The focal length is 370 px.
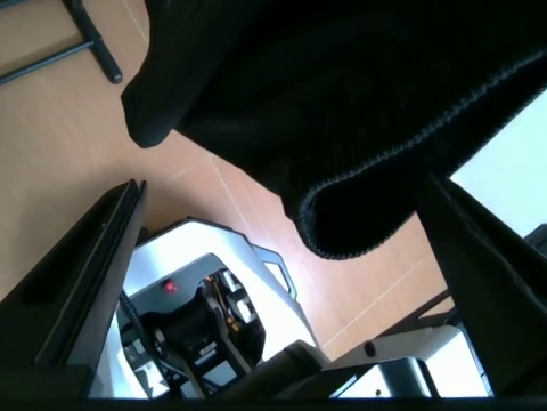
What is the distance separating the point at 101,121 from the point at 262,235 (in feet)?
2.011

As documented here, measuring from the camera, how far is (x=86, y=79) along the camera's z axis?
102.8cm

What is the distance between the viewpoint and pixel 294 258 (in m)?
1.353

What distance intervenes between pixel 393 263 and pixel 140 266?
107.5 cm

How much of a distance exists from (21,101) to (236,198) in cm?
66.7

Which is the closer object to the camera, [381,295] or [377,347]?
[377,347]

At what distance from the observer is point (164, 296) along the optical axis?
2.916 ft

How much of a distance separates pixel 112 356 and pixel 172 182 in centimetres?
52.4

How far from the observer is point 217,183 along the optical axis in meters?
1.200

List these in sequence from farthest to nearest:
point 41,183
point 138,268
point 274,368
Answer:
point 41,183 → point 138,268 → point 274,368

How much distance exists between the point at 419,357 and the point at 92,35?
1.104 m

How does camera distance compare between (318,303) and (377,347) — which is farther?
(318,303)

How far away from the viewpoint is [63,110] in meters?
1.006

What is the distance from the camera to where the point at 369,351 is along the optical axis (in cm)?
37.1

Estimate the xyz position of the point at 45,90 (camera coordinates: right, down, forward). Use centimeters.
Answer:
(-62.7, -31.5, 98.5)

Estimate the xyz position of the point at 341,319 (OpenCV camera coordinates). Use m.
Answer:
(0.263, 0.442, 1.472)

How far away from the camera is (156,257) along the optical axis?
2.860 feet

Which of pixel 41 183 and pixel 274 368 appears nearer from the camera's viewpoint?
pixel 274 368

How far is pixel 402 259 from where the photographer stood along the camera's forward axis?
1582 mm

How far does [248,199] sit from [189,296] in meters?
0.428

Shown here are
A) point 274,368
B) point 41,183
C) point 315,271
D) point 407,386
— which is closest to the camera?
point 407,386

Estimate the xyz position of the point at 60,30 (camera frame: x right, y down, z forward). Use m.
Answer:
(-0.589, -0.486, 0.996)

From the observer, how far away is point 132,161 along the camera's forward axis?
1088 millimetres
